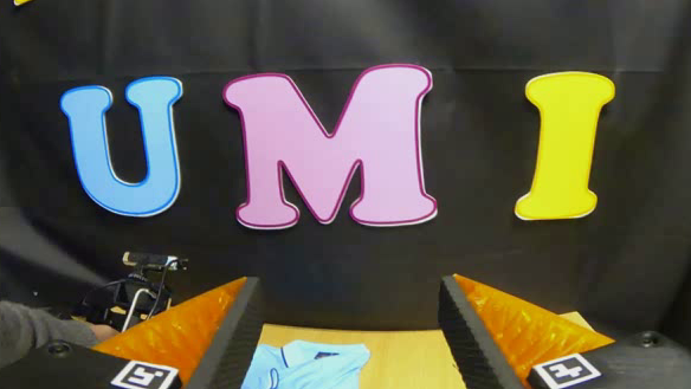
Relative to the camera, the surface at (x=199, y=163) sits at a depth of 677 mm.
The surface at (x=651, y=254) is at a depth of 609 mm.
The photo places the surface at (x=178, y=25) at a depth of 595 mm.
Of the surface at (x=66, y=226) and the surface at (x=538, y=227), the lower depth value goes to the surface at (x=538, y=227).
The surface at (x=534, y=70) lies at roughly 550 mm from the camera.
The surface at (x=382, y=52) appears at a camera distance of 580 mm.
